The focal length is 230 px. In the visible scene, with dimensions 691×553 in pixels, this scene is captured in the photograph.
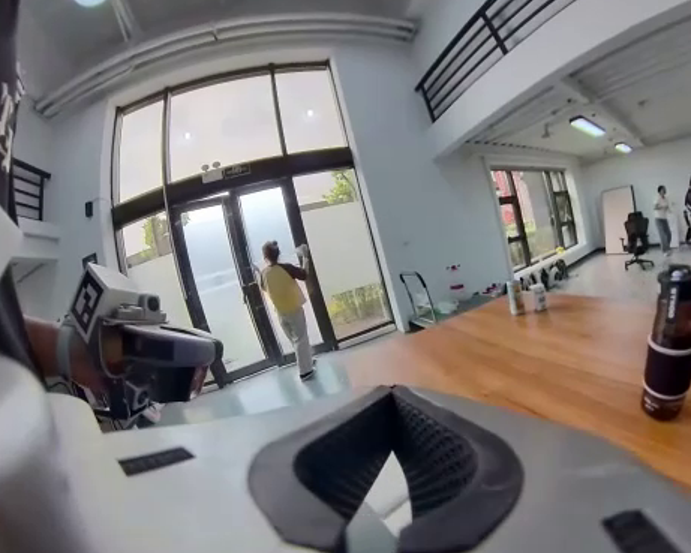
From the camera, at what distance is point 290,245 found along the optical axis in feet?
10.18

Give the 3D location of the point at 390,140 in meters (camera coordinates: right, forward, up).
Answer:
(0.589, 2.973, 1.995)

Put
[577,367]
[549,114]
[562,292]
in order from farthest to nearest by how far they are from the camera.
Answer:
[562,292] > [549,114] > [577,367]

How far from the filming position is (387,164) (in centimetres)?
297.5

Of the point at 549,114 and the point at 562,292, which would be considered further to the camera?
the point at 562,292

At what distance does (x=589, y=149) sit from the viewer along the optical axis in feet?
9.98

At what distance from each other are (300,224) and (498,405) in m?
3.02

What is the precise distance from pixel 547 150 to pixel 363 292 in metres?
5.40

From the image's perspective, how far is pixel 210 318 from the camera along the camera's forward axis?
2929 mm

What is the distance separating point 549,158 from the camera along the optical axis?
142.22 inches

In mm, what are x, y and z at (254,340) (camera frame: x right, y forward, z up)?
(-1269, 3046, -869)

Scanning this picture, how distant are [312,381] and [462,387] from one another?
2.26m

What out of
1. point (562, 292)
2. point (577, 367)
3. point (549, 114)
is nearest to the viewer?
point (577, 367)

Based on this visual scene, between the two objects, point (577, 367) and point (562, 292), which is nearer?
point (577, 367)

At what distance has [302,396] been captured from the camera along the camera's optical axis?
2.20 meters

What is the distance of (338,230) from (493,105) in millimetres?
2490

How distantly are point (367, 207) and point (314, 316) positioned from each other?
5.581ft

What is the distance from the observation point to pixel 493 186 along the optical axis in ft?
10.83

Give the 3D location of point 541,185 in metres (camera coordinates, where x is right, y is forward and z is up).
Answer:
(4.648, 3.998, 2.300)

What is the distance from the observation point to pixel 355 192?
3.26 meters

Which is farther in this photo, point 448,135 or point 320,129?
point 320,129

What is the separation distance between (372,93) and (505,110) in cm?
202.3

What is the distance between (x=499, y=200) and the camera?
3687 mm
